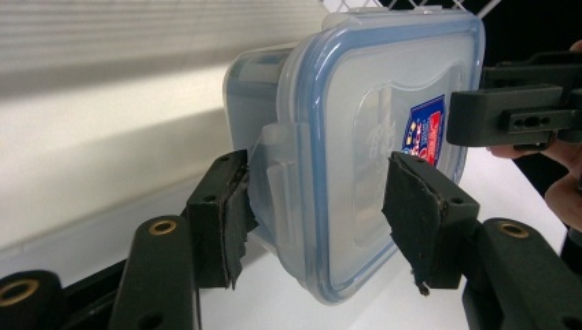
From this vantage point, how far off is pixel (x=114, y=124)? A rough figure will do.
178 millimetres.
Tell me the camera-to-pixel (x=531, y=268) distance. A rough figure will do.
54 millimetres.
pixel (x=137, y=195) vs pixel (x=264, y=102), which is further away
Pixel (x=137, y=195).
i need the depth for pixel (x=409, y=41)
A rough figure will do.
101 millimetres.
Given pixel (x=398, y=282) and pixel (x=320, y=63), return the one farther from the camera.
Pixel (x=398, y=282).
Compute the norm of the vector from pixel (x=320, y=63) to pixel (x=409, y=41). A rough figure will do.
45 millimetres.
